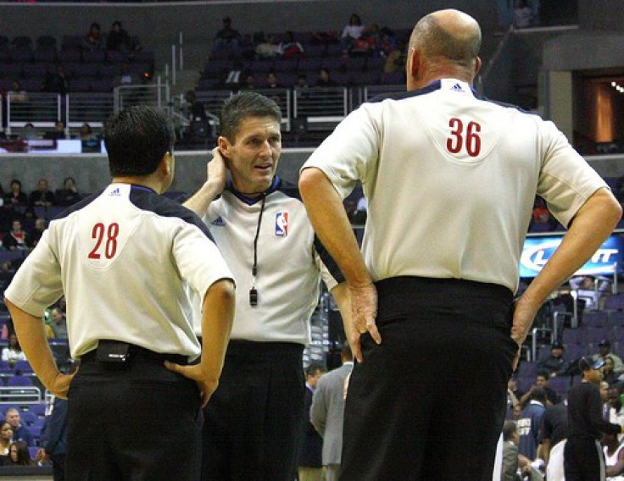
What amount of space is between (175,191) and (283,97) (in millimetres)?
2663

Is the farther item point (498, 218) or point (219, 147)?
point (219, 147)

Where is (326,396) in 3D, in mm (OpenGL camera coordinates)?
(118, -1242, -10719)

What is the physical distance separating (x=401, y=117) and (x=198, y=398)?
101 cm

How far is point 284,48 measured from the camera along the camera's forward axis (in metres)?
27.4

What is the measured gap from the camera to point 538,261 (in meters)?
19.6

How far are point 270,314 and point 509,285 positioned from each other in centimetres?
108

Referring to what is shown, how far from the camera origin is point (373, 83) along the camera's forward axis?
2491 centimetres

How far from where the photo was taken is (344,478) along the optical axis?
11.8ft

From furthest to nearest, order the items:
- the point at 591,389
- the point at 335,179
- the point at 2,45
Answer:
the point at 2,45, the point at 591,389, the point at 335,179

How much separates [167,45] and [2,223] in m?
9.11

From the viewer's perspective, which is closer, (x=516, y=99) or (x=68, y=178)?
(x=68, y=178)

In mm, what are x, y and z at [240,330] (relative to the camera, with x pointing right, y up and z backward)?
(-235, -296, -4430)

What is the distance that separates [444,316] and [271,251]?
1.18 m

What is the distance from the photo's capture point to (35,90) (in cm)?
2602

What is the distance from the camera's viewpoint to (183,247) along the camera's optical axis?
3826 millimetres

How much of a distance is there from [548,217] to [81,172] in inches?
331

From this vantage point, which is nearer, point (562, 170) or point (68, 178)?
point (562, 170)

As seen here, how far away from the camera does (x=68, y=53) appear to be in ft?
90.5

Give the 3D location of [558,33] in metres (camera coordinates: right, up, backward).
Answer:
(5.08, 4.27, -27.81)

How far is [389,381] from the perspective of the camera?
351cm

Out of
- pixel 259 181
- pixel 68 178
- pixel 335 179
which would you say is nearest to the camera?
pixel 335 179

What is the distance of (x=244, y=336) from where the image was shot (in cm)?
443
